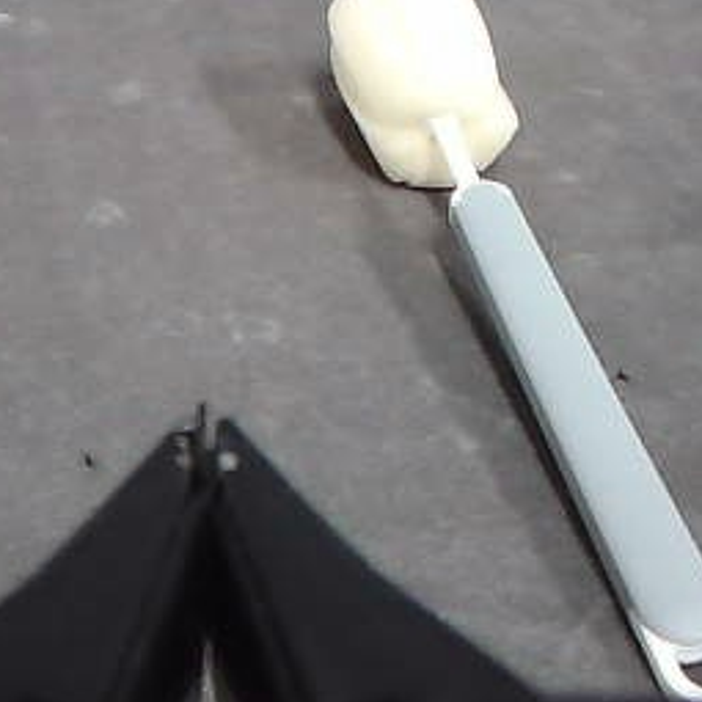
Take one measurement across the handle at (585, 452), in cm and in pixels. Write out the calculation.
Actual size: about 1.9 cm
Edge pixels: (560, 465), (632, 429)
Size in the image = sqrt((632 - 560)^2 + (465 - 429)^2) = 80 px
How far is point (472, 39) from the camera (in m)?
0.404
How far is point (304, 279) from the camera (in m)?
0.369
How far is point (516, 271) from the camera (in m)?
0.338
